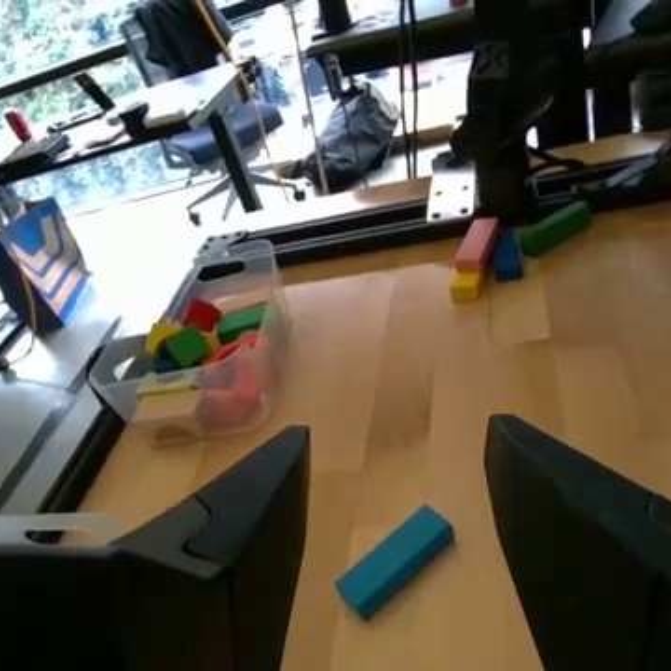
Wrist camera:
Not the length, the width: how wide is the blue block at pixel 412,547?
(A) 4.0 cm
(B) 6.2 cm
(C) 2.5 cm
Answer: C
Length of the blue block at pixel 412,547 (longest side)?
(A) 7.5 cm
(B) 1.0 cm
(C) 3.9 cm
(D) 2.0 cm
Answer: A
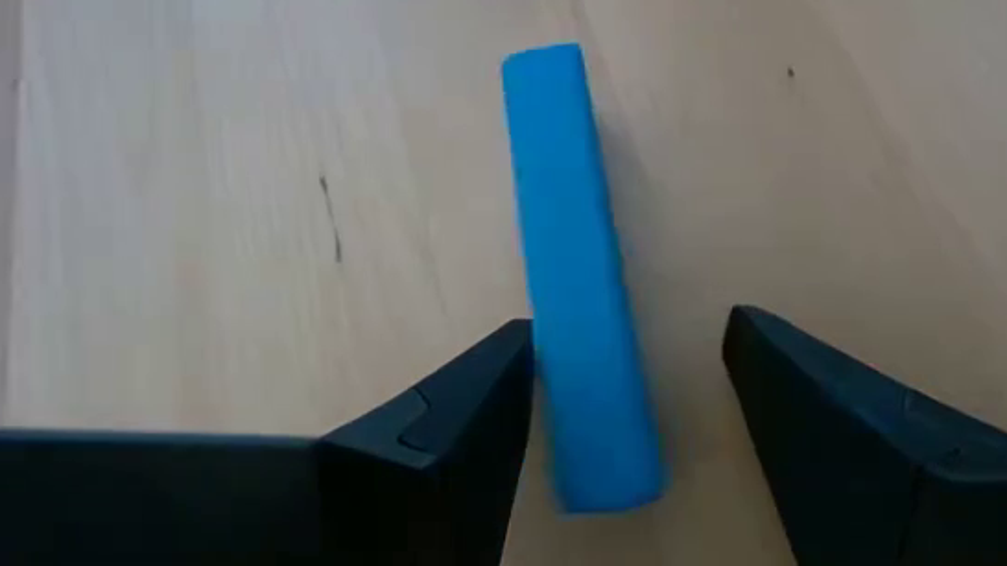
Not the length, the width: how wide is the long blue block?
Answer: 1.5 cm
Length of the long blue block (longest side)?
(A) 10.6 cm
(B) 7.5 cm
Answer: B
